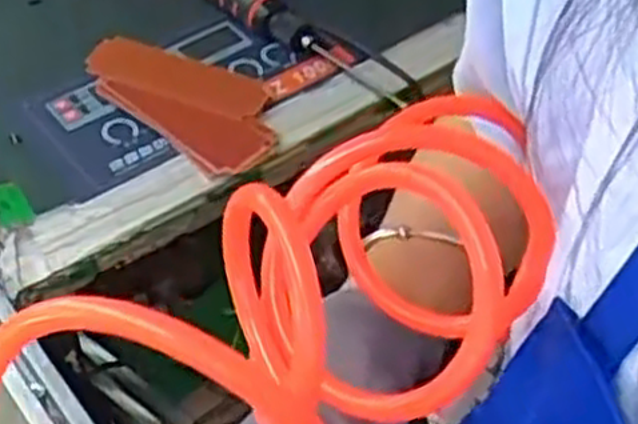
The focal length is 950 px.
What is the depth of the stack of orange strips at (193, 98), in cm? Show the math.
Edges: (105, 39), (265, 157)
Actual size: about 18.6 cm
Apparent size = sqrt((265 - 105)^2 + (157 - 39)^2) = 199 px
Depth = focal length * actual size / apparent size = 950 * 18.6 / 199 = 88.8 cm
